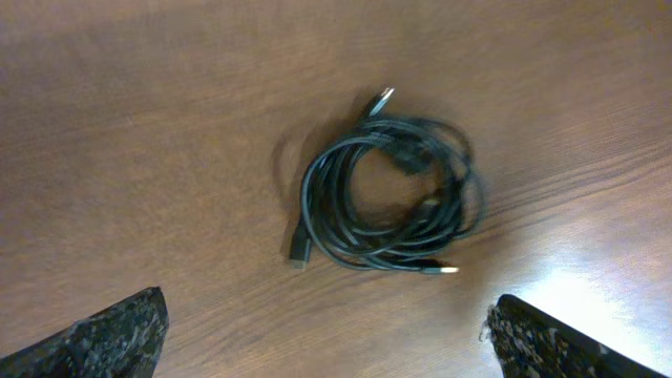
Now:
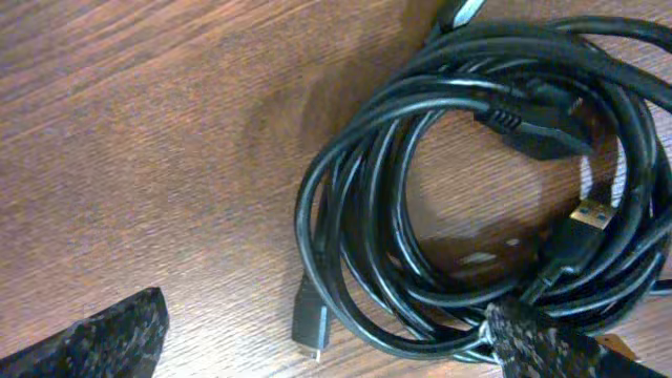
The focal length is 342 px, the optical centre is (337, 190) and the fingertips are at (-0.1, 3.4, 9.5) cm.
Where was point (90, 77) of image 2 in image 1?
[201, 119]
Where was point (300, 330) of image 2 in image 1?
[295, 252]
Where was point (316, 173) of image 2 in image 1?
[311, 171]
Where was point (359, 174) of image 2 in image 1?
[330, 171]
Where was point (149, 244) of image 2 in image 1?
[213, 206]
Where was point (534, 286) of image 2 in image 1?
[407, 229]
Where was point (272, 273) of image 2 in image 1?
[280, 225]
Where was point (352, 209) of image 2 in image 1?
[326, 189]
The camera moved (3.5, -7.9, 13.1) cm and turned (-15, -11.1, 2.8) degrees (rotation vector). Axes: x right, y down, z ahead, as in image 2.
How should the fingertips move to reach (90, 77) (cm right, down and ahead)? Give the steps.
Same point in image 1: (201, 119)
Lens distortion: small
Without the rotation = (201, 119) rotated by (15, 11.1, -2.8) degrees = (259, 31)
Shift in x = 259 - 90 = 169 px
Pixels from centre = 259 - 337 = -78 px
Depth = (focal length · move right - pixels from centre · move ahead) / shift = (342 · 3.5 - (-78) · 13.1) / 169 = (1197 - (-1021.8)) / 169 = 2218.8 / 169 = 13.1 cm
Right of the camera ≈ -9.6 cm
Down from the camera ≈ -4.4 cm
Offset = (right, down, depth) - fingertips = (-9.6, -4.4, 13.1) - (-0.1, 3.4, 9.5) = (-9.5, -7.8, 3.6) cm
Is that point where the fingertips would close? no
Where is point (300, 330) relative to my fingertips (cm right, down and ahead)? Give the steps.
Same point in image 1: (295, 252)
Lens distortion: small
Without the rotation = (295, 252) rotated by (15, 11.1, -2.8) degrees = (363, 162)
Shift in y = 162 - 330 = -168 px
Pixels from centre = 162 - 190 = -28 px
Depth = (focal length · move down - pixels from centre · move ahead) / shift = (342 · (-7.9) - (-28) · 13.1) / (-168) = (-2701.8 - (-366.8)) / (-168) = -2335 / (-168) = 13.9 cm
Right of the camera = (x - centre x) · depth / focal length = (300 - 337) · 13.9 / 342 = -1.5 cm
Down from the camera = (y - centre y) · depth / focal length = (330 - 190) · 13.9 / 342 = 5.7 cm
Offset = (right, down, depth) - fingertips = (-1.5, 5.7, 13.9) - (-0.1, 3.4, 9.5) = (-1.4, 2.3, 4.4) cm
Is that point where the fingertips would close? no
